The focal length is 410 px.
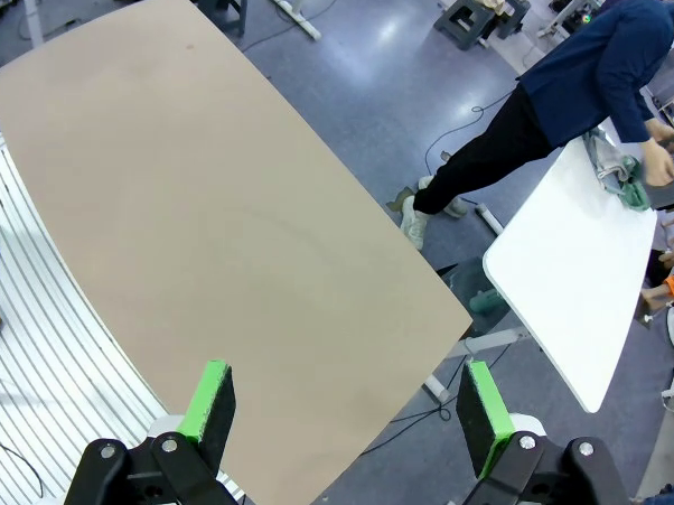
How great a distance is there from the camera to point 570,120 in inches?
45.91

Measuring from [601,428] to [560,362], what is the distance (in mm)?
1847

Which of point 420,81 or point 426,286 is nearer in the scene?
point 426,286

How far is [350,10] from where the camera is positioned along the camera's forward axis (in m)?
2.547

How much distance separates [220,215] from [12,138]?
1.677 ft

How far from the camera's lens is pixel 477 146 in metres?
1.470

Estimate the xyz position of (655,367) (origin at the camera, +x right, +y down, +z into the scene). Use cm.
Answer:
(270.1, 94.7, 256.9)

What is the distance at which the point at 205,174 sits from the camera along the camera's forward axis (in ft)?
2.540

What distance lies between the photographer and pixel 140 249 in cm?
68.0

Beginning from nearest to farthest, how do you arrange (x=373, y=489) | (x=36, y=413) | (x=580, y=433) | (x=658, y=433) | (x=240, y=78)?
(x=36, y=413), (x=240, y=78), (x=373, y=489), (x=580, y=433), (x=658, y=433)

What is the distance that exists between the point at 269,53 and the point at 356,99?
577mm

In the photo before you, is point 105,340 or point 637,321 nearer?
point 105,340

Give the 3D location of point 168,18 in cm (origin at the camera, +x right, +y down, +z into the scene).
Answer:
(-44.1, -62.1, 88.2)

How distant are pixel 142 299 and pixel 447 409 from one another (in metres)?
1.547

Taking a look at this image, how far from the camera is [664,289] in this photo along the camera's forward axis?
2550 mm

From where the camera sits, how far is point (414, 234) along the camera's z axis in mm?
1955

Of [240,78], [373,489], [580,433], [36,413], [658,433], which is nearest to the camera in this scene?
[36,413]

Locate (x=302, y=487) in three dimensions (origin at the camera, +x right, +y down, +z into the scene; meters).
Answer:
(-0.060, 0.414, 0.632)

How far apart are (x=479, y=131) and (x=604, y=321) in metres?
1.791

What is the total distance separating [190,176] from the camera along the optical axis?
761 millimetres

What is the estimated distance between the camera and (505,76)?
2.975 m

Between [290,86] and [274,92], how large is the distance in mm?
1296

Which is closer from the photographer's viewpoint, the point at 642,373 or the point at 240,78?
the point at 240,78
